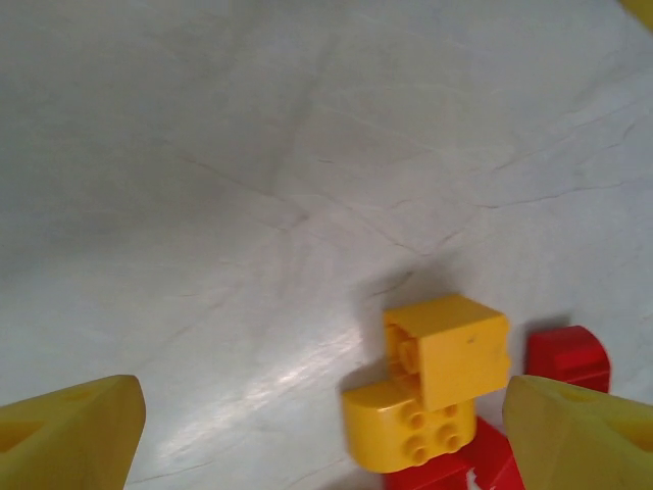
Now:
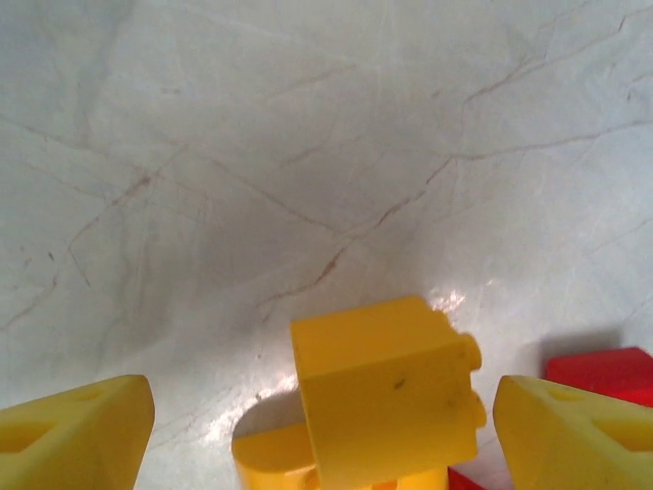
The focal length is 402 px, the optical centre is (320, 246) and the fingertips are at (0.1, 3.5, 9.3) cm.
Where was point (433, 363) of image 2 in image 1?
[488, 328]
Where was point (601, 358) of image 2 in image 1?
[561, 333]
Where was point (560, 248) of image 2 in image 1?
[537, 264]
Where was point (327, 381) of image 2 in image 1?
[433, 340]
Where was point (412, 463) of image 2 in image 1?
[475, 389]
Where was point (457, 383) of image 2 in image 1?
[500, 340]
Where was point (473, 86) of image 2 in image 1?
[494, 165]
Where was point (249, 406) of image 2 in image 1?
[352, 371]
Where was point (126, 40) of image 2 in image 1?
[303, 130]
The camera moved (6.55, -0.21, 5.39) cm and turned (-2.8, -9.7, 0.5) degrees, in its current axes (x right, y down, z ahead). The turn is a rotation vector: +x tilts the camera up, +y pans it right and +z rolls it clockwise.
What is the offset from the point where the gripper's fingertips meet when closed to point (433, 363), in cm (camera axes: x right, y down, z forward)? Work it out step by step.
Same point in image 1: (488, 328)
Lens distortion: small
With the camera's turn undone = (488, 328) rotated by (2.8, 9.7, -0.5) degrees = (574, 312)
Shift in x = 574 - 433 = 141 px
Pixels from centre = 574 - 320 = 254 px
Depth = (focal length * move right - pixels from centre * move ahead) / shift = (402 * 6.55 - 254 * 5.39) / 141 = (2633.1 - 1369.06) / 141 = 1264.04 / 141 = 9.0 cm
Right of the camera = (x - centre x) * depth / focal length = (433 - 320) * 9.0 / 402 = 2.5 cm
Down from the camera = (y - centre y) * depth / focal length = (363 - 246) * 9.0 / 402 = 2.6 cm
From the fingertips = (right, down, depth) - fingertips = (2.5, 2.6, 9.0) - (0.1, 3.5, 9.3) = (2.4, -0.9, -0.3) cm
Would the fingertips close on that exact spot? maybe
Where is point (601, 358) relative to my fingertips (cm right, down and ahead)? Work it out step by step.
Same point in image 1: (561, 333)
Lens distortion: small
With the camera's turn undone = (561, 333) rotated by (2.8, 9.7, -0.5) degrees = (663, 320)
Shift in x = 663 - 601 = 62 px
Pixels from centre = 663 - 320 = 343 px
Depth = (focal length * move right - pixels from centre * move ahead) / shift = (402 * 6.55 - 343 * 5.39) / 62 = (2633.1 - 1848.77) / 62 = 784.33 / 62 = 12.7 cm
Right of the camera = (x - centre x) * depth / focal length = (601 - 320) * 12.7 / 402 = 8.9 cm
Down from the camera = (y - centre y) * depth / focal length = (358 - 246) * 12.7 / 402 = 3.5 cm
From the fingertips = (right, down, depth) - fingertips = (8.9, 3.5, 12.7) - (0.1, 3.5, 9.3) = (8.8, 0.0, 3.4) cm
Would the fingertips close on that exact spot? no
